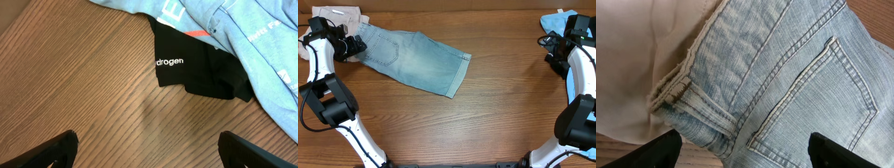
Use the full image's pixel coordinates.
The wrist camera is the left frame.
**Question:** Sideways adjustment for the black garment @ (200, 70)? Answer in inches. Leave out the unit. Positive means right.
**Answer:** +2.9

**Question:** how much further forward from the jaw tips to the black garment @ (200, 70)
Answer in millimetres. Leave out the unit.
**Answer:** 131

